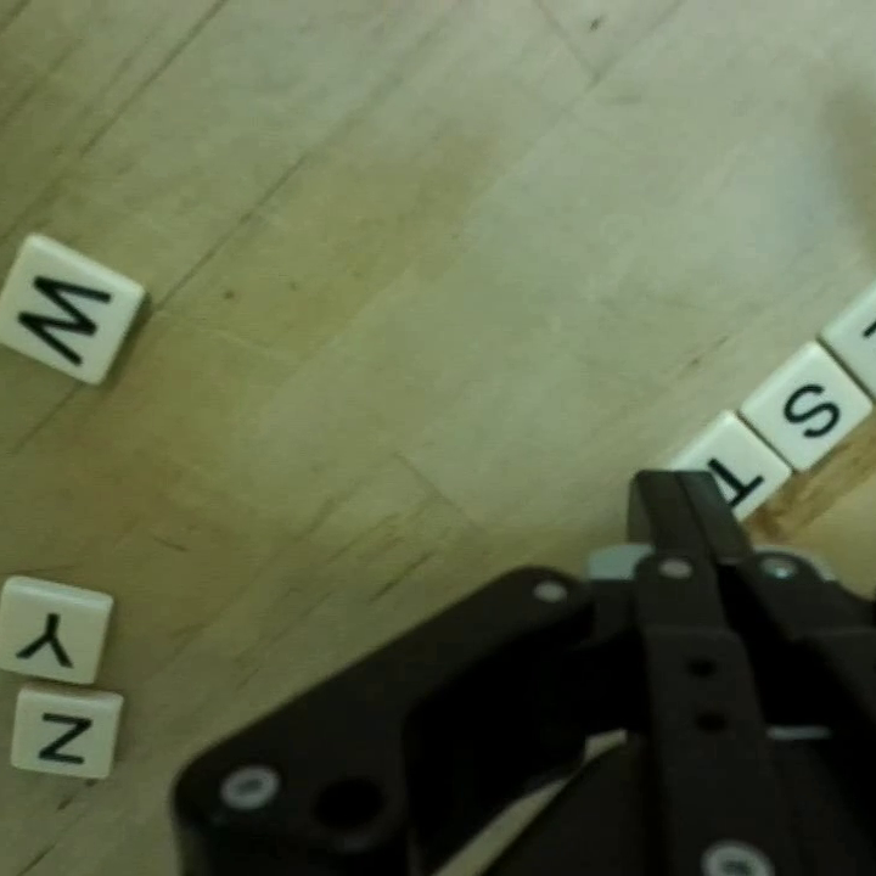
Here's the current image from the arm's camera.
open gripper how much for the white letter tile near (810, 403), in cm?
1.9 centimeters
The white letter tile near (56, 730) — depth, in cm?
17.3 centimeters
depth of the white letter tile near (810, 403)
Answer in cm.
16.8 centimeters
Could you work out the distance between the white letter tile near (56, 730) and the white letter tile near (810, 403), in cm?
15.8 centimeters
